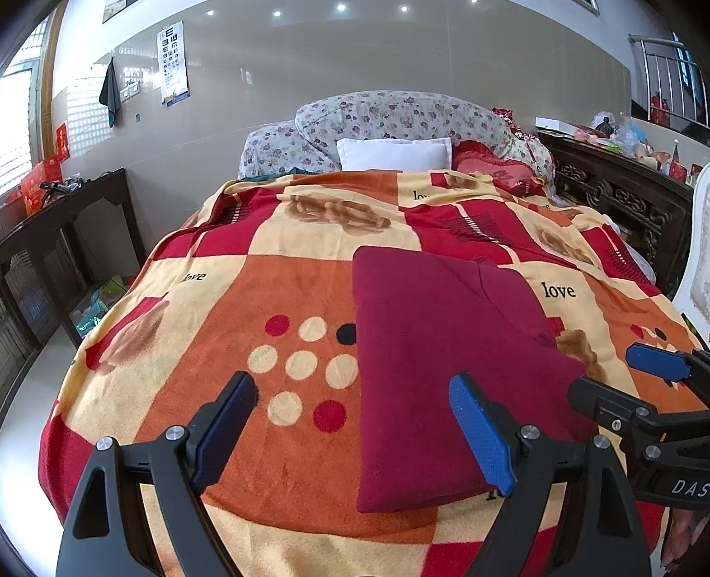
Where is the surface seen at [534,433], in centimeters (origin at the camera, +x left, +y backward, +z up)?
(-5.6, -6.5, -4.5)

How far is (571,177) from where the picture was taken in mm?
976

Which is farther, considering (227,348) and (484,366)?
(227,348)

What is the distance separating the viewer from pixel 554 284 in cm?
30.9

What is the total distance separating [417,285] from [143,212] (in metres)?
1.802

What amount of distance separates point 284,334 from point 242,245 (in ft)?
0.624

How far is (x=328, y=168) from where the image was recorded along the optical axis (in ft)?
3.035

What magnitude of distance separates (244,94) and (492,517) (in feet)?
5.120

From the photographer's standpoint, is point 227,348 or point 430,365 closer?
point 430,365

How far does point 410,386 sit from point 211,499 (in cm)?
17.5

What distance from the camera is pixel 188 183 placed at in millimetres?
1256

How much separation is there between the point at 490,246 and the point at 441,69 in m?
1.190

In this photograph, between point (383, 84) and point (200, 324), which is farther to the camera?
point (383, 84)

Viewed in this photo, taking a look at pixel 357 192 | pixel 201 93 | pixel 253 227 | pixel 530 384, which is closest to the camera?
pixel 530 384

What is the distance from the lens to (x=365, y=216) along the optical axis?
0.472 m

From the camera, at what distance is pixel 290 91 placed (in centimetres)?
104.1

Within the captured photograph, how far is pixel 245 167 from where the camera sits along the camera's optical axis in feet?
3.106

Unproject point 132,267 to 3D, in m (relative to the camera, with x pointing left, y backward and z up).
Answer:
(1.509, -1.441, 0.157)

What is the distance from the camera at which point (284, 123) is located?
94.8 centimetres

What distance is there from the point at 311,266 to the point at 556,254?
0.429 m

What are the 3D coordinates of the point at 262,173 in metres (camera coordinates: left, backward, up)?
(0.344, -0.938, 0.433)

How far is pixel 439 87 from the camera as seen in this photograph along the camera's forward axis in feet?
3.408

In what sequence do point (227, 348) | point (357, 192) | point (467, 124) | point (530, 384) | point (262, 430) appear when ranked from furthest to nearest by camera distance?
point (467, 124)
point (357, 192)
point (227, 348)
point (262, 430)
point (530, 384)
